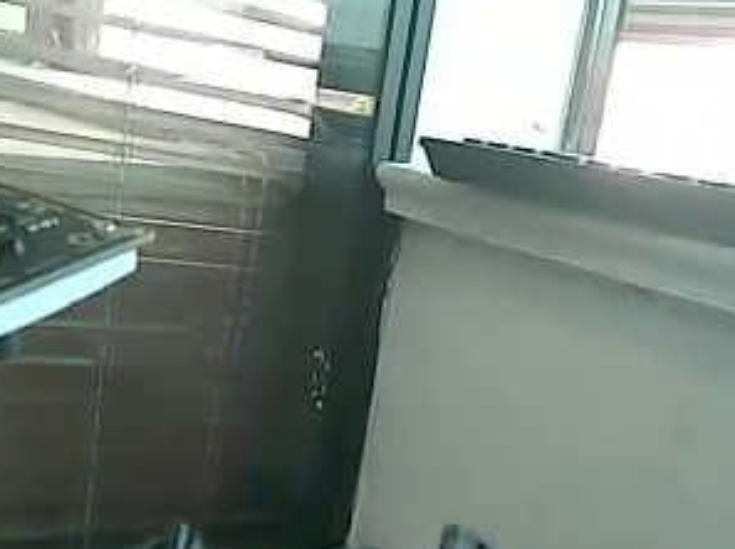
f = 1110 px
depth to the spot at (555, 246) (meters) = 0.603
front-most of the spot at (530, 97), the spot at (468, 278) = spot at (468, 278)
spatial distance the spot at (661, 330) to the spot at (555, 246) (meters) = 0.071
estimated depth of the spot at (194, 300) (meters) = 0.708
